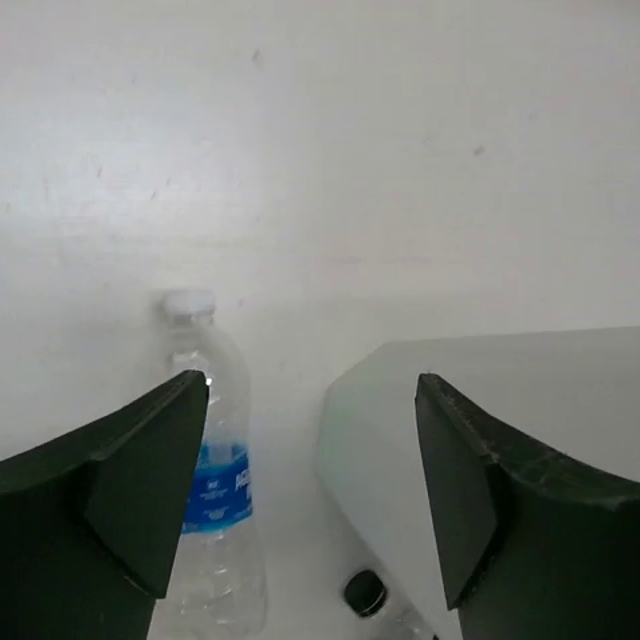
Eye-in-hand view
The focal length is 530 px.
Left or right: where is the bottle at (x=214, y=600) relative to the jaws?
A. right
B. left
=> B
By how much should the gripper move forward to bring its tips level with the white cap at (x=184, y=300)?
A. 15.9 centimetres
B. 32.9 centimetres
=> A
Sideways adjustment for the white cap at (x=184, y=300)?
A. 9.4 centimetres left
B. 9.4 centimetres right
=> A
